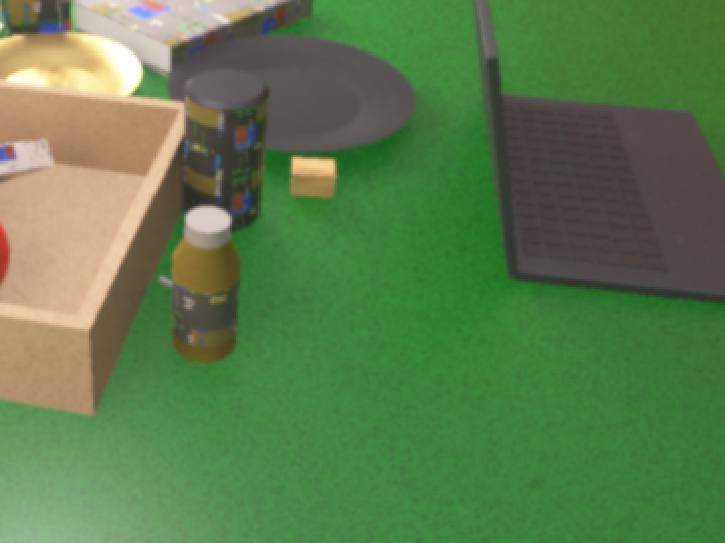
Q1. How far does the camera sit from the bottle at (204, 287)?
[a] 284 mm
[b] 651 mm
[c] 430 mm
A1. [b]

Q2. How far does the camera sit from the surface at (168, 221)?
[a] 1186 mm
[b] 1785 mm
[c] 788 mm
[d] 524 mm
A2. [c]

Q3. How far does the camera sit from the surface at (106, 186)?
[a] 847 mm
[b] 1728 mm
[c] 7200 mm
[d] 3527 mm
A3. [a]

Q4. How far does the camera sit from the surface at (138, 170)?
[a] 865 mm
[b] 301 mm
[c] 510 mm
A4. [a]

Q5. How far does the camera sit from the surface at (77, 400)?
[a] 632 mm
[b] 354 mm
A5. [a]

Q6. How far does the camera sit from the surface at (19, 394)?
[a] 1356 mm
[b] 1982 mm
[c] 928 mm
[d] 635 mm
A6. [d]

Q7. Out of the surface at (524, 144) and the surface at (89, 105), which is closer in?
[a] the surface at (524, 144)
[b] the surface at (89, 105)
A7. [b]

